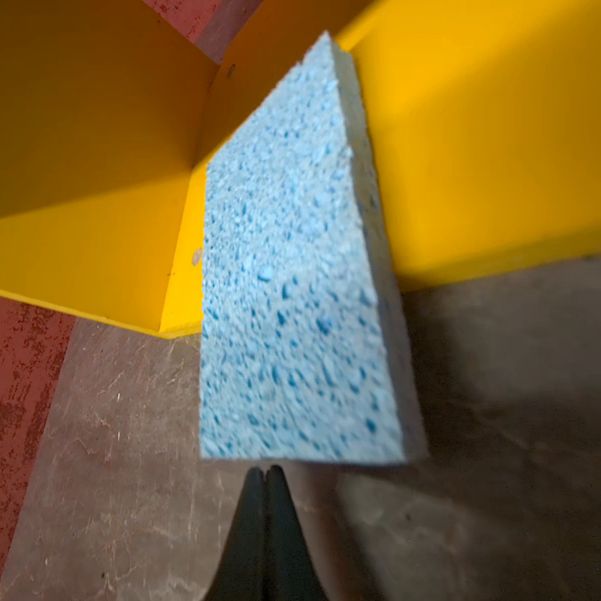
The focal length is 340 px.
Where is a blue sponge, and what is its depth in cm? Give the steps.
Pixel: (307, 222)
Edge pixels: (313, 46), (313, 460)
Apparent size = 460 − 46 = 414 px
Physical size ≈ 12.9 cm
Distance from the camera = focal length × physical size / apparent size = 340 × 12.9 / 414 = 10.6 cm
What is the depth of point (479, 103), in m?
0.082
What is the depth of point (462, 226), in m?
0.078
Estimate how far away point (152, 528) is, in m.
0.163
